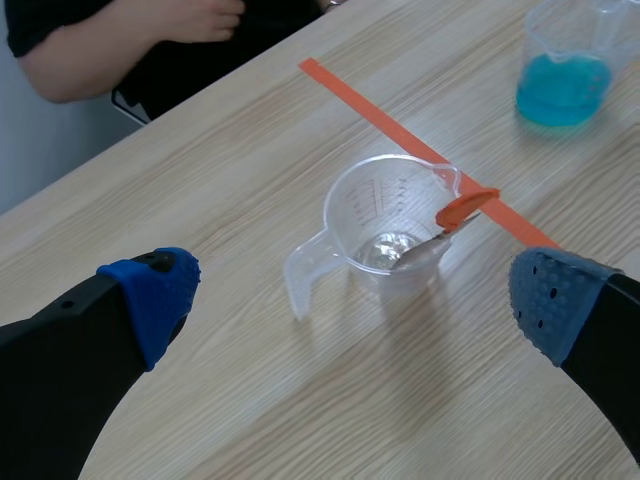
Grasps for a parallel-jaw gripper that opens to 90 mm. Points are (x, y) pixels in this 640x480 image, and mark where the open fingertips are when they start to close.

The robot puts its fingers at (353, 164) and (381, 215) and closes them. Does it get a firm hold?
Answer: Yes

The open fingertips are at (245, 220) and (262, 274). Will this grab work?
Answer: No

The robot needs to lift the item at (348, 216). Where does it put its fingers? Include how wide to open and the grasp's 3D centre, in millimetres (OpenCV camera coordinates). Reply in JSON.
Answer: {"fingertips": [[391, 153], [458, 241]], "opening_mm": 89, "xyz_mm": [70, -38, 278]}

